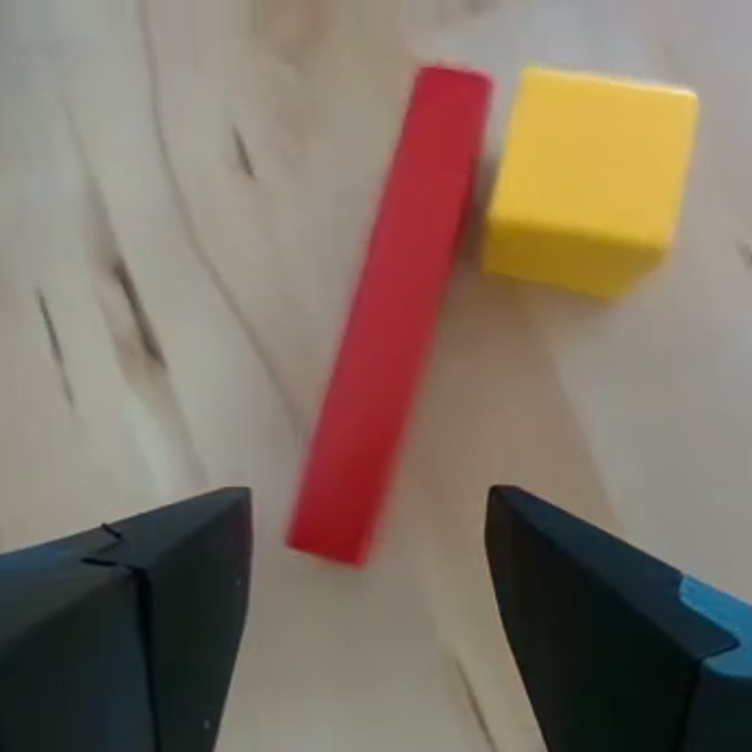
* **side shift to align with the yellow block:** right: 4 centimeters
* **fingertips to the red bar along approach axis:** 2 centimeters
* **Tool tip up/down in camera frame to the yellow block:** up
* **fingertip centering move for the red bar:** right: 0 centimeters, up: 2 centimeters
